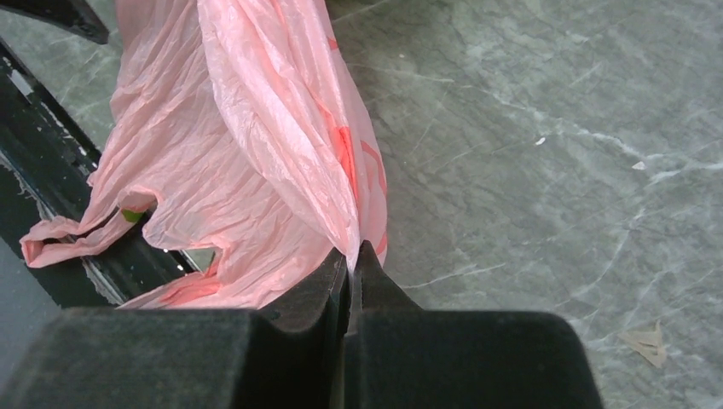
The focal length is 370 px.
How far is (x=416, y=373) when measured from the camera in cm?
3.0

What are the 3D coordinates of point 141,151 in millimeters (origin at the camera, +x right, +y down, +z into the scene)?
(-180, -41, 292)

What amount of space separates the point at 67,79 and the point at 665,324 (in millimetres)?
549

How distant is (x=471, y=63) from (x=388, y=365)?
30.2cm

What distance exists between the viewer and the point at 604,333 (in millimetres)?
280

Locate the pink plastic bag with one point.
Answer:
(256, 153)

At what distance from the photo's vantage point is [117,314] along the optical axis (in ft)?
0.110

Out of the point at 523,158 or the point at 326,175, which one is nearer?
the point at 326,175

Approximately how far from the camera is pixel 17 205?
343 mm

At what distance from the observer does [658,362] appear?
27.1 centimetres

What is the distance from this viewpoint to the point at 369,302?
0.277ft

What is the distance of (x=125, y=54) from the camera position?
312 millimetres

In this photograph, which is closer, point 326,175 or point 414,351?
point 414,351

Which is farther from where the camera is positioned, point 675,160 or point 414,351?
point 675,160

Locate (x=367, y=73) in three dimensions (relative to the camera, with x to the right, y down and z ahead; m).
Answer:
(-0.001, -0.106, 0.305)

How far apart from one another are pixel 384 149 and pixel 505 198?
0.103 meters

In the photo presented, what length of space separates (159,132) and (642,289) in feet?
1.284

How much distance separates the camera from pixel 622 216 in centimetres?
27.9
